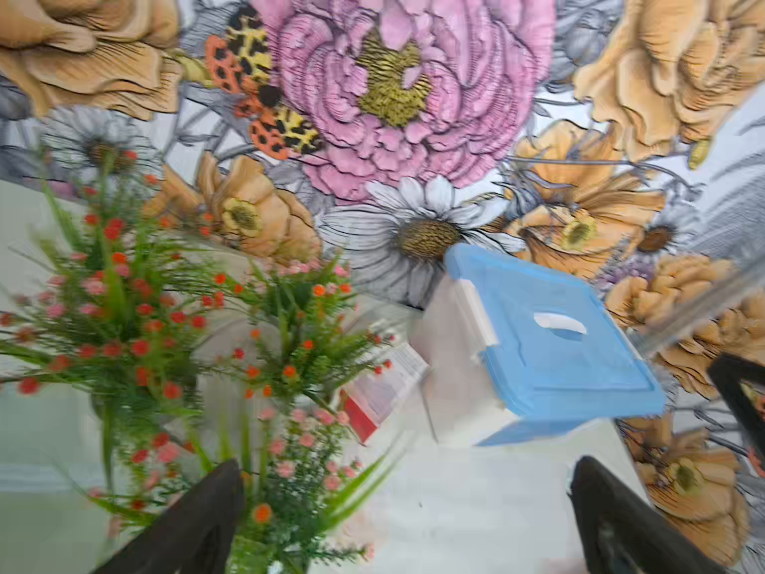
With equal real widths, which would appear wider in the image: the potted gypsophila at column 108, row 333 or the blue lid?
the potted gypsophila
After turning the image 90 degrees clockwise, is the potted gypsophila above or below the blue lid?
above
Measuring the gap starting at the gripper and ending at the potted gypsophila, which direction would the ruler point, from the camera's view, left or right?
left
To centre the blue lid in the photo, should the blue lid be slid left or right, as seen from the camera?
left
